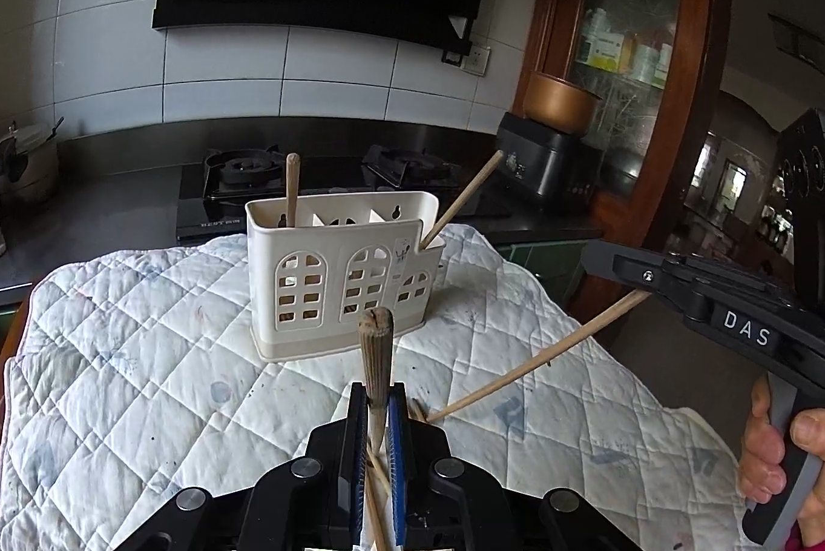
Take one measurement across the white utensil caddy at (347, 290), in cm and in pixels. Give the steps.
Actual span ≈ 15.4 cm
Edges: (340, 194), (352, 346)
Span in the image = √((352 - 340)² + (346 - 194)²) = 152 px
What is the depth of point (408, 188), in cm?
86.9
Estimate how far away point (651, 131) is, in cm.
83.2
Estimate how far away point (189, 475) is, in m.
0.239
